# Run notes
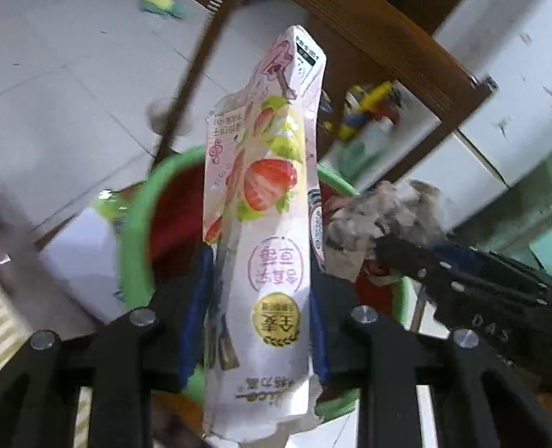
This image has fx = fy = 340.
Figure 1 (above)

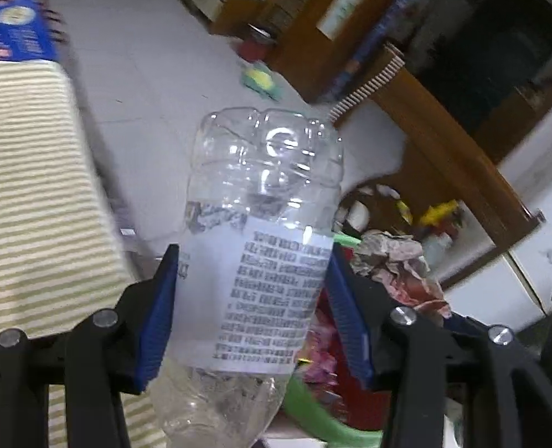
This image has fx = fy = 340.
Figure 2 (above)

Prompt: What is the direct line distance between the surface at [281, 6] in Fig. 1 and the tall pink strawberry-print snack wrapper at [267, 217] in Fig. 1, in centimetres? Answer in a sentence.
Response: As the crow flies, the surface at [281, 6] in Fig. 1 to the tall pink strawberry-print snack wrapper at [267, 217] in Fig. 1 is 301.0 cm.

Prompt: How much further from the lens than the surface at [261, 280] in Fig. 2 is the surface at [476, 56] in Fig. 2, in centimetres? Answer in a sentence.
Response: The distance from the camera to the surface at [476, 56] in Fig. 2 minus the distance to the surface at [261, 280] in Fig. 2 comes out to 287.6 cm.

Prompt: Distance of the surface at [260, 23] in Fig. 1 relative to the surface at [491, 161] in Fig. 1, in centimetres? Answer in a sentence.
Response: Measured point to point, the surface at [491, 161] in Fig. 1 and the surface at [260, 23] in Fig. 1 are 181.3 cm apart.

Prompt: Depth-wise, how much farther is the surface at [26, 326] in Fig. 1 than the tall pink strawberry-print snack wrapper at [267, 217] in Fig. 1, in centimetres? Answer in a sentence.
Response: How much farther the surface at [26, 326] in Fig. 1 is than the tall pink strawberry-print snack wrapper at [267, 217] in Fig. 1 from the camera: 7.6 cm.

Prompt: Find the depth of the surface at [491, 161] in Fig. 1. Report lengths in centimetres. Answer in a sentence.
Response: Along the camera's viewing axis, the surface at [491, 161] in Fig. 1 is 120.6 cm out.

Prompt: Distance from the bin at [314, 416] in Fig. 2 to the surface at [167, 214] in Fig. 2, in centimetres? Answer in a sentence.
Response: The straight-line distance between the surface at [167, 214] in Fig. 2 and the bin at [314, 416] in Fig. 2 is 111.4 cm.

